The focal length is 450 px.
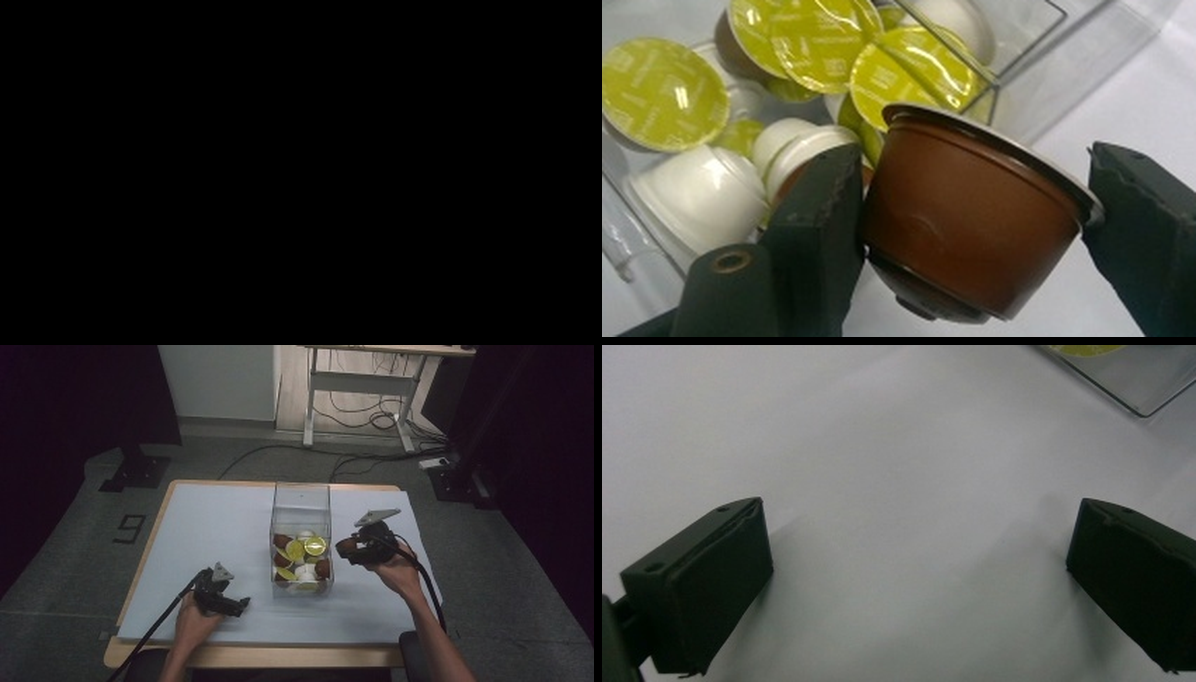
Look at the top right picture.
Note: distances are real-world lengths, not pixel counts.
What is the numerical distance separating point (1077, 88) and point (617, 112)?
9.27 inches

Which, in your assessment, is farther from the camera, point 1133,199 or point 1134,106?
point 1134,106

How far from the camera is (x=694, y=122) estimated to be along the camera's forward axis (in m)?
0.201

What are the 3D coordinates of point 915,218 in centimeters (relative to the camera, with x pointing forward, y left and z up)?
(8.0, -0.3, -0.9)

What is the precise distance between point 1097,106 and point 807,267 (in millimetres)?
255

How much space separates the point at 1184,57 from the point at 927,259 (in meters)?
0.298

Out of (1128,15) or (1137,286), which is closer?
(1137,286)

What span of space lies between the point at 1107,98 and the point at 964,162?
24.0 centimetres

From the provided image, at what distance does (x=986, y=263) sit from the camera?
0.255 ft

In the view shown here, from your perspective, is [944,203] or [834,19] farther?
[834,19]

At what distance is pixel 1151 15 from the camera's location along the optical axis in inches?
9.81

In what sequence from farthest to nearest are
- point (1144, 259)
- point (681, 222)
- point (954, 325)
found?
point (954, 325), point (681, 222), point (1144, 259)

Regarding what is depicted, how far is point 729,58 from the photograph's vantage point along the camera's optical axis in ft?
0.727

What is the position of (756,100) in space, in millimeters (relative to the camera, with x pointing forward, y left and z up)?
(239, 73, 36)

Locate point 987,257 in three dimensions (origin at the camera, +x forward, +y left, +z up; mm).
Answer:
(77, -16, -15)

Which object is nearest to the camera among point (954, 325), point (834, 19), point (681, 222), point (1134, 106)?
point (681, 222)

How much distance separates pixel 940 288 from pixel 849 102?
14.9 cm

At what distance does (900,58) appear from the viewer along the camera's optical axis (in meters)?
0.190

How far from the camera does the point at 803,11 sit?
0.201m

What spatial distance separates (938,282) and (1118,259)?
0.036m

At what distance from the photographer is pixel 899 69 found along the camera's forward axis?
0.620 ft

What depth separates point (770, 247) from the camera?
0.231 ft

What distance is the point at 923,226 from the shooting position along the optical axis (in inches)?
3.11
